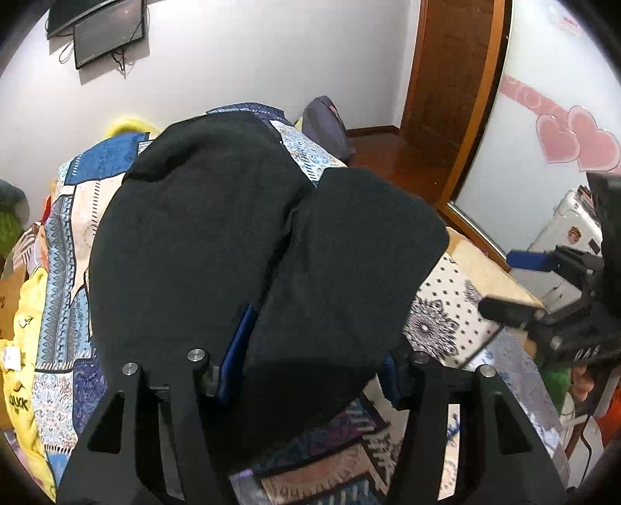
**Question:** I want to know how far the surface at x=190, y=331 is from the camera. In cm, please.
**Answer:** 10.7 centimeters

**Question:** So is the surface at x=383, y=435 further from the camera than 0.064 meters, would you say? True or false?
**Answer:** true

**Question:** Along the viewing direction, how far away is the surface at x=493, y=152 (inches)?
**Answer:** 29.9 inches

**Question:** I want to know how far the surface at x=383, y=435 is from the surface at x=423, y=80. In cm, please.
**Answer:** 214.4 centimeters

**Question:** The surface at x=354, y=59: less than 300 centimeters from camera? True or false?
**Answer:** true

